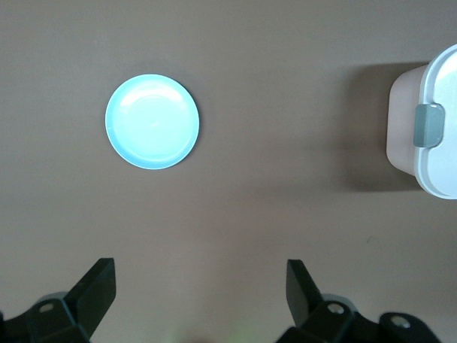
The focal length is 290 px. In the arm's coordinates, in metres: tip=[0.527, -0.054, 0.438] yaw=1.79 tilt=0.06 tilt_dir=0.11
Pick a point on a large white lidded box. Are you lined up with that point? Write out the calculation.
Large white lidded box: at (434, 132)
Going straight down, the gripper lands at: (215, 164)
Offset right in the picture ≈ 0.334 m
Offset up in the picture ≈ 0.063 m
Picture right, in the arm's axes = (cos(yaw), sin(yaw)) = (cos(1.79), sin(1.79)) = (-0.217, 0.976)
Picture up, in the arm's axes = (-sin(yaw), cos(yaw)) = (-0.976, -0.217)
Move = offset right × picture right + offset up × picture up = 0.334 × (-0.217, 0.976) + 0.063 × (-0.976, -0.217) = (-0.134, 0.312) m
New position = tip + move = (0.527, -0.054) + (-0.134, 0.312) = (0.393, 0.258) m
Length of the move = √((-0.134)² + 0.312²) = 0.340 m
Lined up (within 0.02 m)? 0.340 ≥ 0.02, so no
